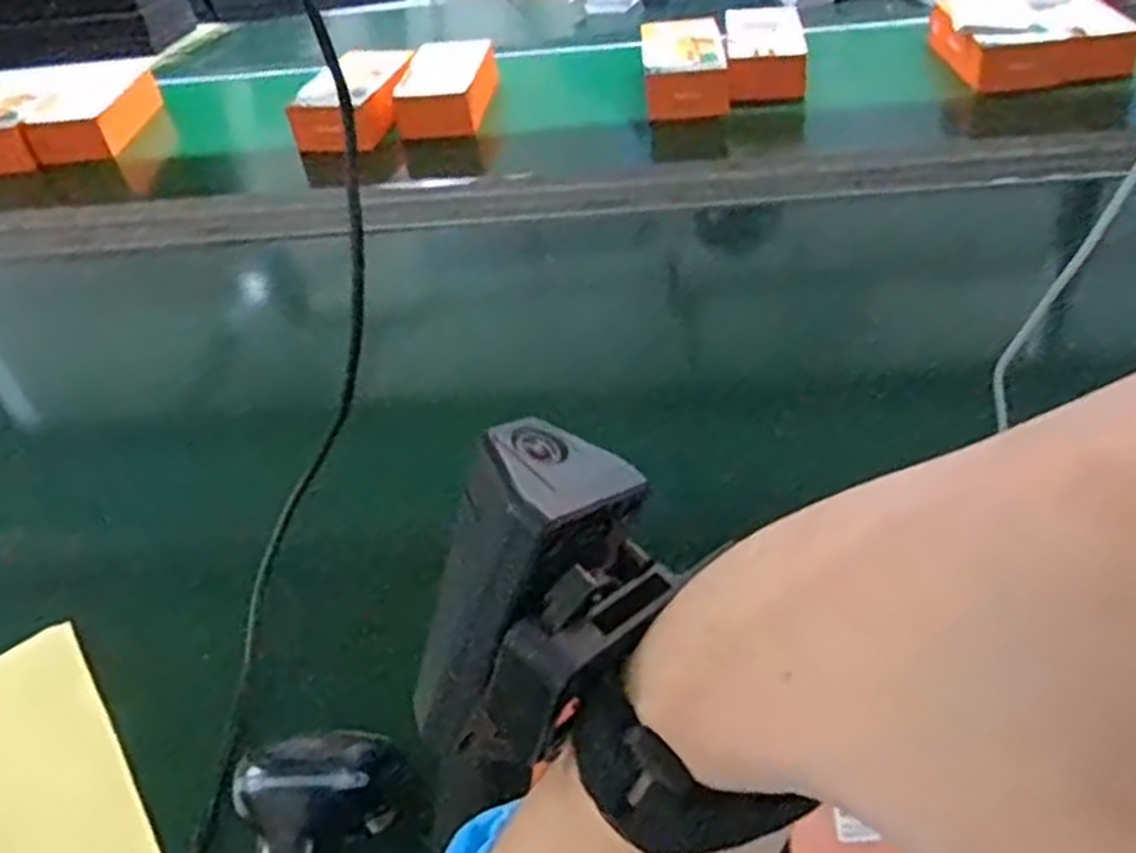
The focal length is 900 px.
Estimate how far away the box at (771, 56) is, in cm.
115.0
